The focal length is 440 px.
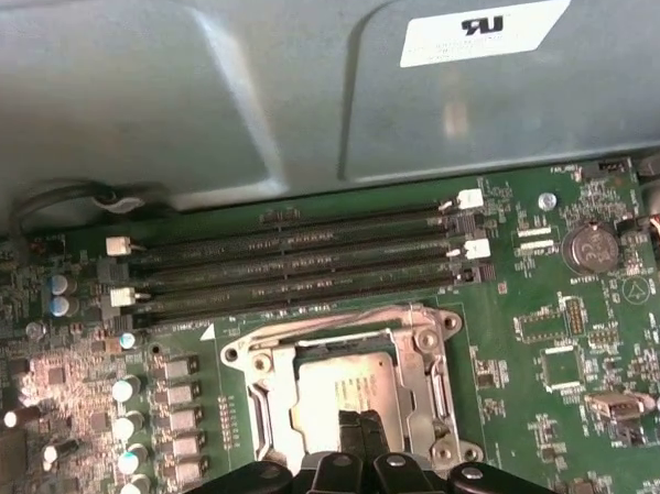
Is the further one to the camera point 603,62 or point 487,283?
point 487,283

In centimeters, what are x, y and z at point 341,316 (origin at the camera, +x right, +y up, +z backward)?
(0.5, -2.9, -18.5)

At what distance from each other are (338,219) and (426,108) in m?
0.077

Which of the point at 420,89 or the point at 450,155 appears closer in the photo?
the point at 420,89

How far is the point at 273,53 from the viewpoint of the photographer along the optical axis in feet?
0.281

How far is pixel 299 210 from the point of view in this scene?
0.631 feet

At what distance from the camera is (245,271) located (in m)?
0.187

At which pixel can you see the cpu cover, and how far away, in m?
(418, 342), 0.179 m

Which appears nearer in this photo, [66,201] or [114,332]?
[66,201]

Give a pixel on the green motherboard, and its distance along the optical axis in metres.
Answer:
(533, 317), 0.187 metres

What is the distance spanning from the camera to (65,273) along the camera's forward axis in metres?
0.188

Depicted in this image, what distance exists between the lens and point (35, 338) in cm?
18.3

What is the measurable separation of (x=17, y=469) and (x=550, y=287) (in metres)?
0.235

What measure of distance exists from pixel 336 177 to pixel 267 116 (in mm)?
66

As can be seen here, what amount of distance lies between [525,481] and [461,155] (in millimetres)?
118

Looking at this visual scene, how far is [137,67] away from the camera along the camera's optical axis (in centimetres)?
8.9

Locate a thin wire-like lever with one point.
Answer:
[253,426]

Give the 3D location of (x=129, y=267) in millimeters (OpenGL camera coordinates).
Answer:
(-79, -8, -171)

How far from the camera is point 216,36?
8.2 cm

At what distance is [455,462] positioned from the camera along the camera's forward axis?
0.571ft
